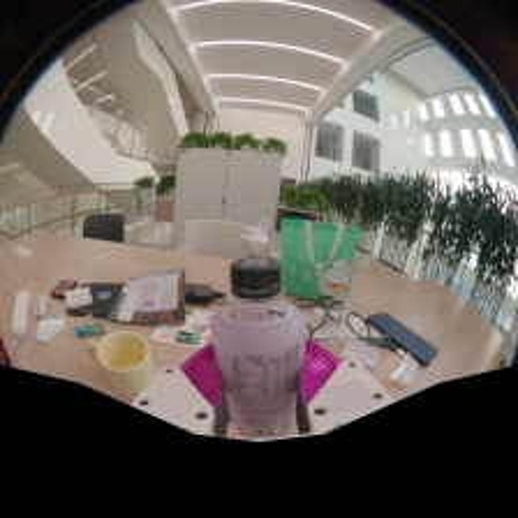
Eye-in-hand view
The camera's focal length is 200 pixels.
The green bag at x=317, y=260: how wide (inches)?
9.2

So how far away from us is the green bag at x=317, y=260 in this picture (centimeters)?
63.1

